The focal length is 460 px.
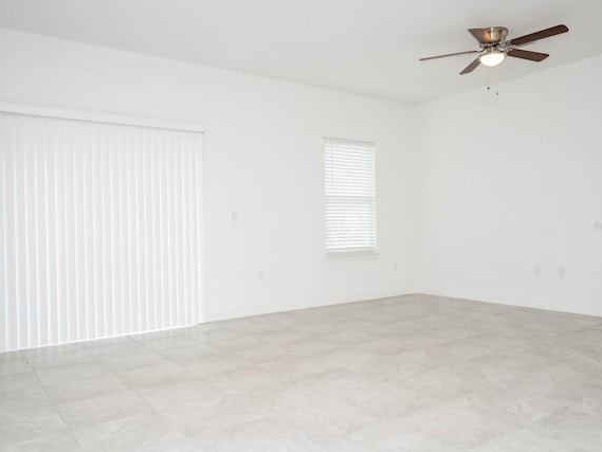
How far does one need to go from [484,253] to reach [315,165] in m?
2.65

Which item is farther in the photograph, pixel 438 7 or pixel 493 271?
pixel 493 271

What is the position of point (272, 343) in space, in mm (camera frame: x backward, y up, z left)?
(-4313, -1094, 267)

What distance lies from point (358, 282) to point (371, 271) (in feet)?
1.01

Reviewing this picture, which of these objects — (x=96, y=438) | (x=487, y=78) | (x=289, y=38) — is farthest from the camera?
(x=487, y=78)

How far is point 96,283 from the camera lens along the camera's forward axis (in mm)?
4623

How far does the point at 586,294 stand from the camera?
5.45 m

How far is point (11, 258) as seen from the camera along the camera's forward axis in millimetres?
4186

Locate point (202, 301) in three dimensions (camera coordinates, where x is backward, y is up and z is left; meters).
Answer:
(-5.30, -0.86, 1.13)

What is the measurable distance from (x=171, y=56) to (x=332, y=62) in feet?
5.93

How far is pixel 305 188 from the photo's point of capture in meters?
6.21

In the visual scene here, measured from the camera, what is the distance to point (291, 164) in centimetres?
608

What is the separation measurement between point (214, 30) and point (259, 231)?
2.39 m

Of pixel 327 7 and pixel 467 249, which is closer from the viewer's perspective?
pixel 327 7

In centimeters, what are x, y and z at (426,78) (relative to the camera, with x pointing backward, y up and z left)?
(-602, 190, -163)

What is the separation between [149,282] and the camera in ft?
16.3

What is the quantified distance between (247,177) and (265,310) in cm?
167

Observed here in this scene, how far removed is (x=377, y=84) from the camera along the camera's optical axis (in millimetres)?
6209

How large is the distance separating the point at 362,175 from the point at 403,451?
500 centimetres

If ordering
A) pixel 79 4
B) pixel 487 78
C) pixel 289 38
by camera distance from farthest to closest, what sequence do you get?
pixel 487 78
pixel 289 38
pixel 79 4

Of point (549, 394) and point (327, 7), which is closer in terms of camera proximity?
point (549, 394)

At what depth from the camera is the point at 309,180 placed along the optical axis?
6.26 m

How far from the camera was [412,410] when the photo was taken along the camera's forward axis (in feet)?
8.86
